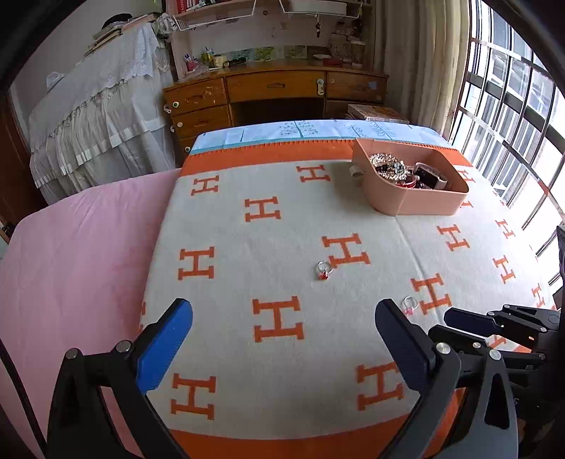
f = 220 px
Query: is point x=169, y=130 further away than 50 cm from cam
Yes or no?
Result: Yes
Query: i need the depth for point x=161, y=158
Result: 106.9 cm
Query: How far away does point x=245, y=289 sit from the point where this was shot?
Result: 21.7 cm
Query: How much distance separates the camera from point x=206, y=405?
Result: 14.5 cm
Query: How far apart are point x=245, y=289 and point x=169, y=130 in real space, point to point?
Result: 127.9 cm
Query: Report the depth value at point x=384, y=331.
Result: 9.5 cm
